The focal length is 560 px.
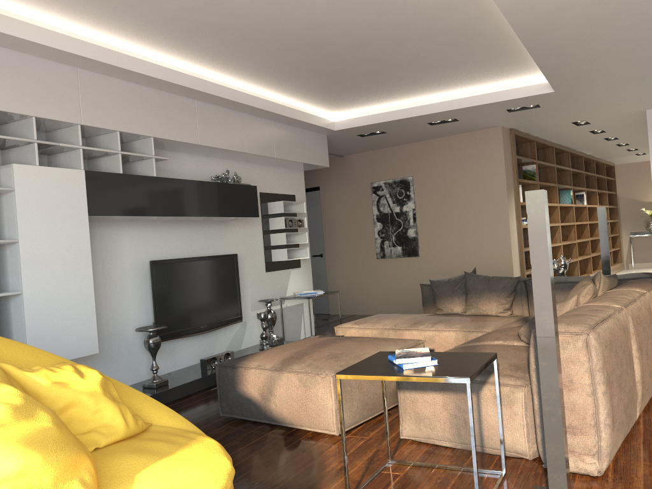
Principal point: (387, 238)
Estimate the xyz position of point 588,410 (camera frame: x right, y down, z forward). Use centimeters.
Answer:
(89, 76, 248)

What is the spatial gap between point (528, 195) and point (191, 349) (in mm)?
4006

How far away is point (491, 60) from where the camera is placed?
514 centimetres

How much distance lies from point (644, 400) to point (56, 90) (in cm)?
418

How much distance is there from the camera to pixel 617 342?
2734 millimetres

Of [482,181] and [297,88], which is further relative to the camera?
[482,181]

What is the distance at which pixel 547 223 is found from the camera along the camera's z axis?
2.22m

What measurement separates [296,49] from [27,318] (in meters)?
2.69

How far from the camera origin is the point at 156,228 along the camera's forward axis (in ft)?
16.2

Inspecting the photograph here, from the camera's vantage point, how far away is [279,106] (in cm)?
575

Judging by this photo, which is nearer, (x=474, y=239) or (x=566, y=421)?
(x=566, y=421)

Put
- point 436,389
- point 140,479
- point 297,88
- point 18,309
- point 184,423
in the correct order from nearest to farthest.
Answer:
1. point 140,479
2. point 184,423
3. point 436,389
4. point 18,309
5. point 297,88

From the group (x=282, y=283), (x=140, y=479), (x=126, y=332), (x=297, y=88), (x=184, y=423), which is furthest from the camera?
(x=282, y=283)

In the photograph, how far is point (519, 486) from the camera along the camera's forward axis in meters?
2.45

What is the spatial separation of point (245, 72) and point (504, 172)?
12.3ft

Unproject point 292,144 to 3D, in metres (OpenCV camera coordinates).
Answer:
(-1.07, -1.07, 6.31)

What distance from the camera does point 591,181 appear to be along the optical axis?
1148 cm

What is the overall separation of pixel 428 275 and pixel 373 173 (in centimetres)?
178

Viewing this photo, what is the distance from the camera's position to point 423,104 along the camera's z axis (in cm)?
642

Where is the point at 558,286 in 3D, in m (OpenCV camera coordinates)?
(1.41, 0.40, 4.64)

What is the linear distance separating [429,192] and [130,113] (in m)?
4.49

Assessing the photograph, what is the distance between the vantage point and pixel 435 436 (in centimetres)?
295

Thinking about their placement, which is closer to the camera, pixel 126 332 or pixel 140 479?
pixel 140 479
